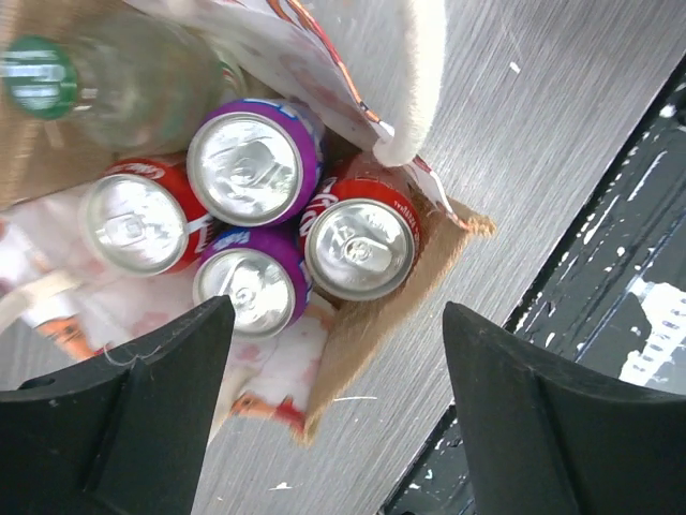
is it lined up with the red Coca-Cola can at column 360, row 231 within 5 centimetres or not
Yep
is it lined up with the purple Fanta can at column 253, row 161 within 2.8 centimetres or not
Nope
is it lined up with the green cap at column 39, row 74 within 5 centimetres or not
Nope
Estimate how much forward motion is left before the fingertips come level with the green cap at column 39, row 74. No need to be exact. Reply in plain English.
The forward offset of the green cap at column 39, row 74 from the gripper's fingertips along the gripper's pointing direction is 6 centimetres.
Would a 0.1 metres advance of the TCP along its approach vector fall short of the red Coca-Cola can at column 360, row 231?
Nope
